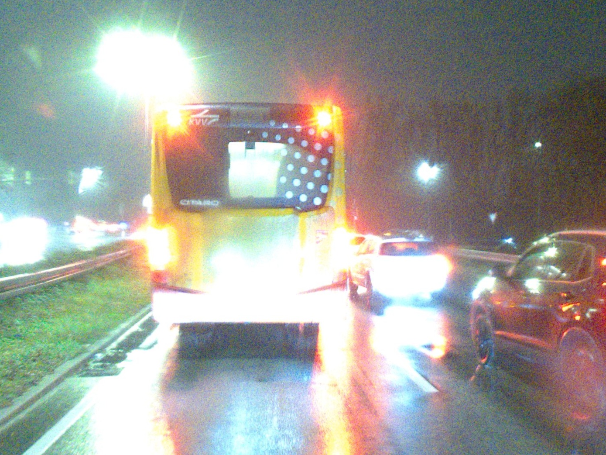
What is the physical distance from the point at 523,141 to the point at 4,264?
3513 centimetres

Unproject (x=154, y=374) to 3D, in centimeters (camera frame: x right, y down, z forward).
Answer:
(-164, 155, 772)

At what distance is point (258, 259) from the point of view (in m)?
8.72

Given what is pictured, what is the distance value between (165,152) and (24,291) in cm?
417

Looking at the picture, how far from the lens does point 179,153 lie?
871 cm

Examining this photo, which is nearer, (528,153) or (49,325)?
(49,325)

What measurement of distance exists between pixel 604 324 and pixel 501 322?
2587 millimetres

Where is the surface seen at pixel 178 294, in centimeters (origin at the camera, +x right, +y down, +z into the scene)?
(-155, 79, 867)

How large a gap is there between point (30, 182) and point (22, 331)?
58.3 meters

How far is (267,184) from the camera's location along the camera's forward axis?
8.76m

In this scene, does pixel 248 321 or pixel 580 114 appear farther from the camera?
pixel 580 114

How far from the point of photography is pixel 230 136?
873 cm

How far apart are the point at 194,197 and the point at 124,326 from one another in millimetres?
3245

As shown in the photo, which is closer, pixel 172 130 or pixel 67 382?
pixel 67 382

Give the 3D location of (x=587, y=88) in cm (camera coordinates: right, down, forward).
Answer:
(1596, -744, 4016)

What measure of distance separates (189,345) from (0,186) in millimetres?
59895

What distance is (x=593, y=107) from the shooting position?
38.6 metres

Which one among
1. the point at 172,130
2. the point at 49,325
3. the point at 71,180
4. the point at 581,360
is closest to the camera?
the point at 581,360

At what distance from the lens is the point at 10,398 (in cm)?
610

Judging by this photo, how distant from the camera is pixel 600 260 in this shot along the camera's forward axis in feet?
19.7

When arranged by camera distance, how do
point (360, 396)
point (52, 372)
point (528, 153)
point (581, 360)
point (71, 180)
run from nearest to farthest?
point (581, 360)
point (360, 396)
point (52, 372)
point (528, 153)
point (71, 180)

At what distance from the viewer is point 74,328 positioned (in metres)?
10.1

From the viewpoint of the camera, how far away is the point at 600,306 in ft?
18.0
